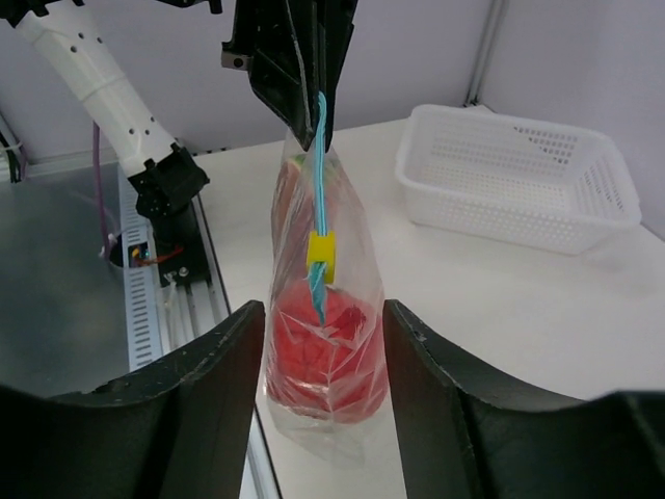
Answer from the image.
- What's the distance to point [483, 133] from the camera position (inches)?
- ~29.9 inches.
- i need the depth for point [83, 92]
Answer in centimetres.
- ~46.7 centimetres.
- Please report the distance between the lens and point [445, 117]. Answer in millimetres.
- ~759 millimetres.
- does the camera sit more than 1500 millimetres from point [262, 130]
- No.
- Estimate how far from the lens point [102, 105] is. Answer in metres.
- ~0.476 metres.
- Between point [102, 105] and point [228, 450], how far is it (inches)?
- ~19.9 inches.
